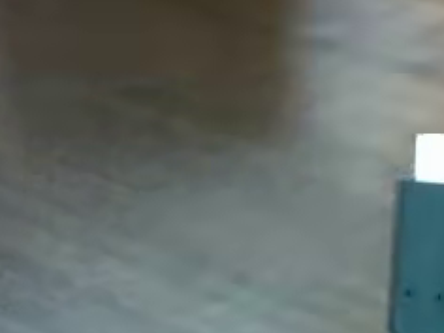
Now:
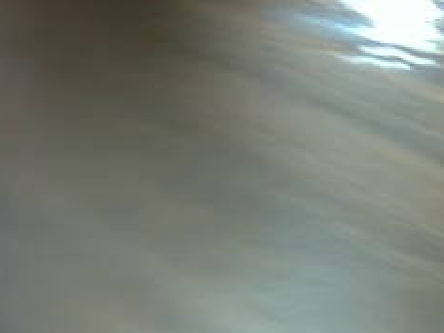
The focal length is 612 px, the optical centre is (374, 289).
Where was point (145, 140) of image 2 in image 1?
[246, 181]
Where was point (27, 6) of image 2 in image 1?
[61, 20]
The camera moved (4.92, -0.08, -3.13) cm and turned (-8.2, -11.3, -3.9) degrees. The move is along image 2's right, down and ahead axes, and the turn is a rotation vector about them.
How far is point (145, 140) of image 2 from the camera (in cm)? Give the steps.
Match in image 1: (246, 181)
Lens distortion: small
Without the rotation = (246, 181) rotated by (8.2, 11.3, 3.9) degrees = (377, 86)
Parallax in x = 377 - 145 = 232 px
Pixels from centre = 377 - 374 = 3 px
Depth = (focal length * move right - pixels from centre * move ahead) / parallax = (612 * 4.92 - 3 * (-3.13)) / 232 = (3011.04 - (-9.39)) / 232 = 3020.43 / 232 = 13.0 cm
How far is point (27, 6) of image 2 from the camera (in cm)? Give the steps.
Match in image 1: (61, 20)
Lens distortion: too large to triangulate
Estimated depth: about 13.8 cm
